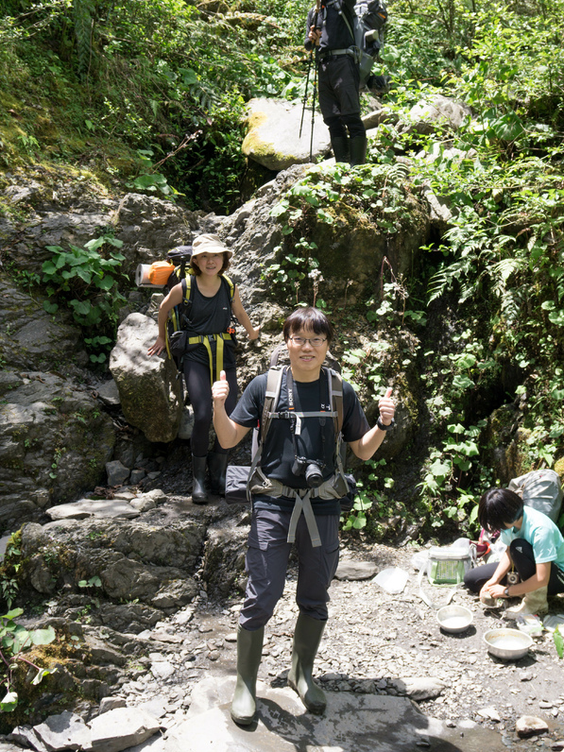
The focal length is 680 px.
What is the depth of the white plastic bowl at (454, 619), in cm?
463.3
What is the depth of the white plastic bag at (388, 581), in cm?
513.3
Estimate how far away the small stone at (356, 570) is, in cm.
521.5
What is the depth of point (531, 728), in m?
3.582
